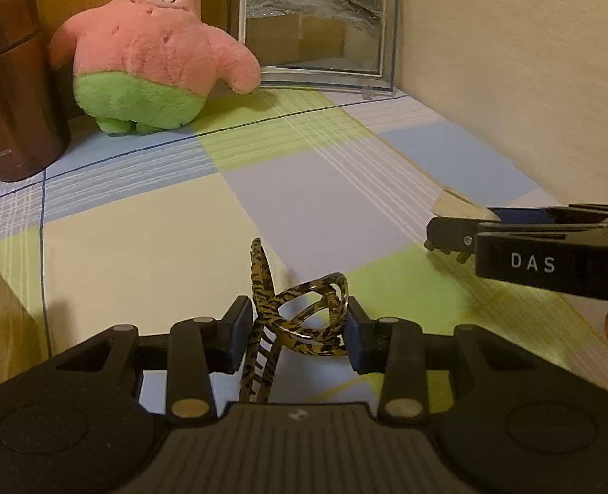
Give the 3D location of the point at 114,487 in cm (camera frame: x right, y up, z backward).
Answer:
(-2.8, -3.7, -4.0)

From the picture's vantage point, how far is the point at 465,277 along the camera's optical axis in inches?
9.77

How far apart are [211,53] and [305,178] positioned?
0.530 ft

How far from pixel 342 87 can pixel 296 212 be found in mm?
237

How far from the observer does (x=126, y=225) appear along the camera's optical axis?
0.264 metres

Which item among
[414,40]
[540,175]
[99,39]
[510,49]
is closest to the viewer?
[99,39]

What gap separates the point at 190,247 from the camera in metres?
0.254

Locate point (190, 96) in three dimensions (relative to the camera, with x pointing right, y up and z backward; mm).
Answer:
(-112, 147, -327)

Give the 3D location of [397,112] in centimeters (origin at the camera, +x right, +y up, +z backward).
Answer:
(11.4, 16.3, -41.5)

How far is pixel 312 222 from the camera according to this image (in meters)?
0.278

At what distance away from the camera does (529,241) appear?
0.396 feet

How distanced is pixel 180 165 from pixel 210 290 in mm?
145

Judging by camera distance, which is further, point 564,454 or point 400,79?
point 400,79

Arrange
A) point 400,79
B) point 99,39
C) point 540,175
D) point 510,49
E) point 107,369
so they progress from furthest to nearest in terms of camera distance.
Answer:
point 400,79 > point 540,175 > point 510,49 > point 99,39 > point 107,369

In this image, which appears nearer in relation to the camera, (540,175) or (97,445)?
(97,445)

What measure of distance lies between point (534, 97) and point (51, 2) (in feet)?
1.781

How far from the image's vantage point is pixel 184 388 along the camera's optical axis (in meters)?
0.069

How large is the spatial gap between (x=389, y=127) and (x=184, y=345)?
36.2 cm

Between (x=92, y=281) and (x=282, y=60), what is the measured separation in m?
0.344

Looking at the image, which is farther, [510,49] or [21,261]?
[510,49]

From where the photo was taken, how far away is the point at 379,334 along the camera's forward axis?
105mm

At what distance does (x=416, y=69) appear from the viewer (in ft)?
1.414

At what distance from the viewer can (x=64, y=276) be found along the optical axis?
22.5cm
